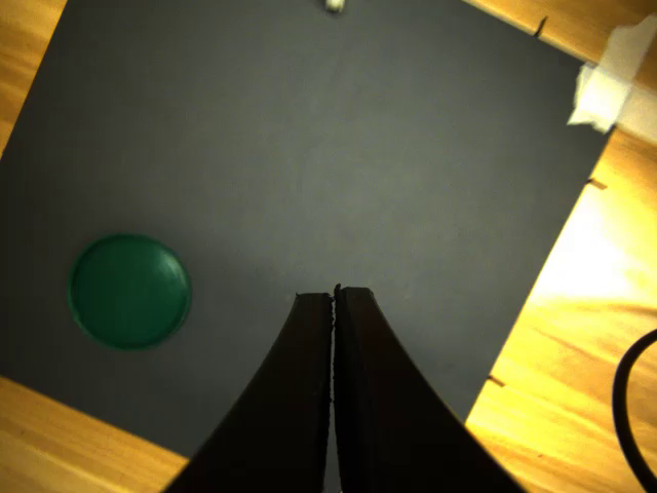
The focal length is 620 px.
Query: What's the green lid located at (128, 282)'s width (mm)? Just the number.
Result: 67
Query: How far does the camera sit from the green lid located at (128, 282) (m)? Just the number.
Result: 0.352
